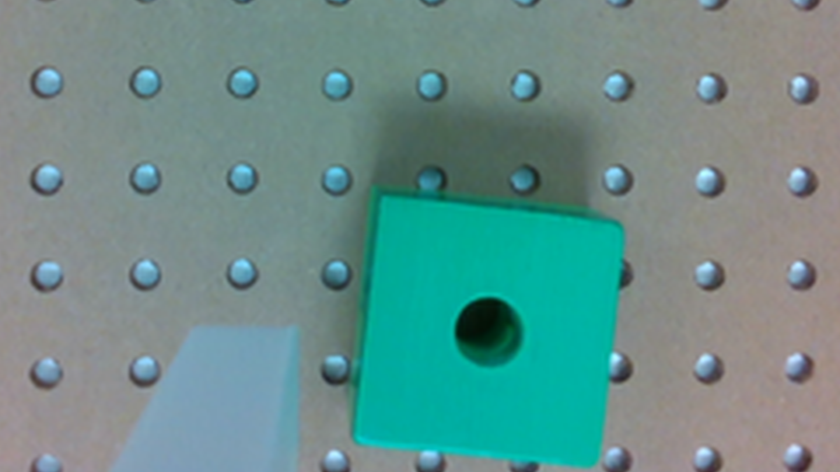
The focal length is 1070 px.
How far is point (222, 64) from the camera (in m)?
0.282
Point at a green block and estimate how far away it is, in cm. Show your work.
Pixel: (488, 295)
Edges: (363, 316), (610, 341)
Size in pixels = √((610 − 363)² + (341 − 316)²) = 248 px
True size ≈ 6.0 cm
Distance = focal length × true size / size in pixels = 1070 × 6.0 / 248 = 25.9 cm
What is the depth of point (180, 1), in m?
0.281
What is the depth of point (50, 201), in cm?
28.0
